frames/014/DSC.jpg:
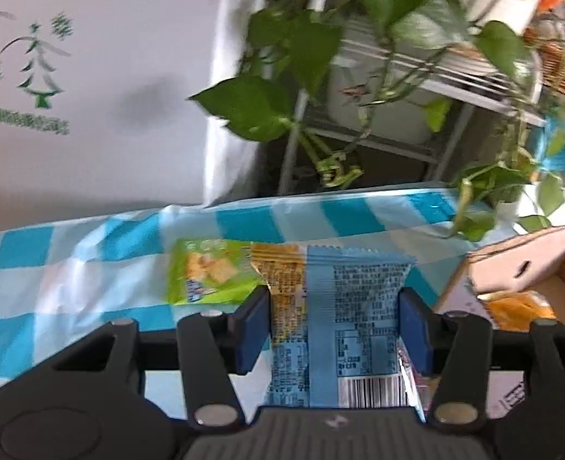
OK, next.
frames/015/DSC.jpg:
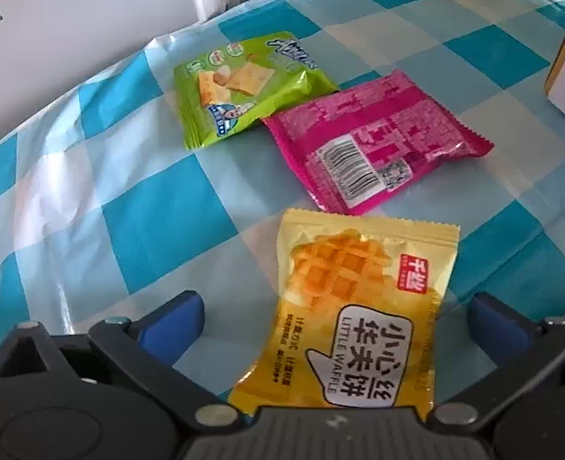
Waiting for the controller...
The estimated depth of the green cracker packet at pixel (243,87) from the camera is 8.1 inches.
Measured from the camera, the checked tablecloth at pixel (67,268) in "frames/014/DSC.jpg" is 12.3 inches away.
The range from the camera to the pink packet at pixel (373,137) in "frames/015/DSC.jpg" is 7.0 inches.
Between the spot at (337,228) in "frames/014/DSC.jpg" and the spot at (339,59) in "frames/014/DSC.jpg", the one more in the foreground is the spot at (339,59) in "frames/014/DSC.jpg".
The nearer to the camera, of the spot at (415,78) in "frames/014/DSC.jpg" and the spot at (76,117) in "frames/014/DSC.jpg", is the spot at (415,78) in "frames/014/DSC.jpg".
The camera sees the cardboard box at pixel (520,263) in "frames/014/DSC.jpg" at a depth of 11.9 inches.
